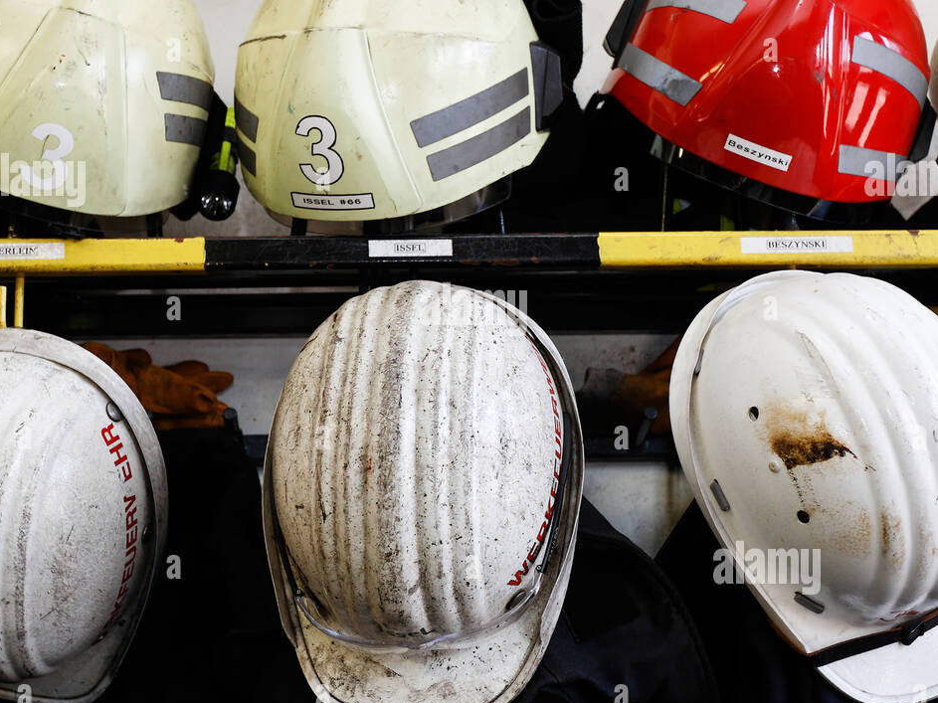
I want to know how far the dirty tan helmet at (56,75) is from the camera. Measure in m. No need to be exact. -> roughly 0.71 metres
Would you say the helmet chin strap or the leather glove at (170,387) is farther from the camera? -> the leather glove
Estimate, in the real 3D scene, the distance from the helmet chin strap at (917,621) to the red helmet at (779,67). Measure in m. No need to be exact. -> roughly 0.38 metres
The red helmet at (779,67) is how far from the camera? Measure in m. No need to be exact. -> roughly 0.74 metres
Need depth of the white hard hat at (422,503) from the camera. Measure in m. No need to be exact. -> roughly 0.63 metres
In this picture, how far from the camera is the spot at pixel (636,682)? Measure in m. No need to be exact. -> roughly 0.76 metres
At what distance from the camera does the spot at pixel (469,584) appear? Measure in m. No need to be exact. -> roughly 0.64 metres
